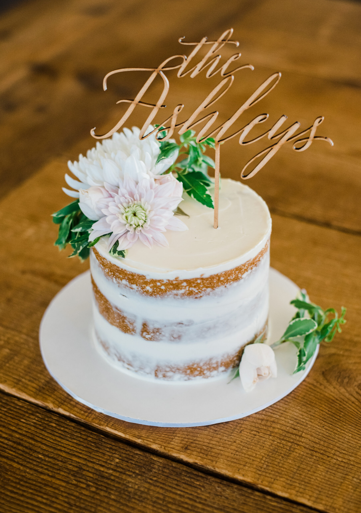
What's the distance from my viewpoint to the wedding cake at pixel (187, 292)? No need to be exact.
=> 65 cm
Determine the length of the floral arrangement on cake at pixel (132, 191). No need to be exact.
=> 15 cm
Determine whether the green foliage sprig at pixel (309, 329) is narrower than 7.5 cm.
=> yes
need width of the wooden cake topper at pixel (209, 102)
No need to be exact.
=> 19 cm
